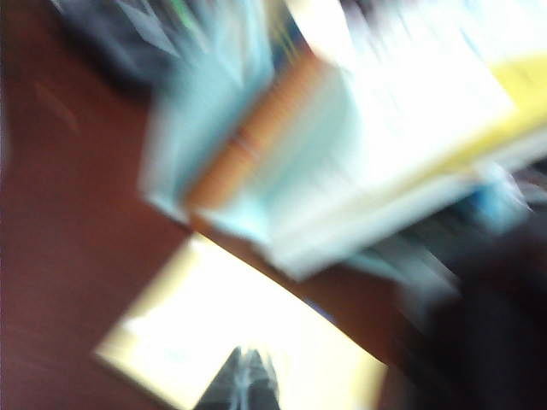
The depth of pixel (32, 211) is 285 mm.
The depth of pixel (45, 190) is 300 mm.
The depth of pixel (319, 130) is 323 mm.
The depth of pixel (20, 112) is 325 mm.
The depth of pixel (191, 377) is 283 mm.
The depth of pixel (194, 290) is 321 mm.
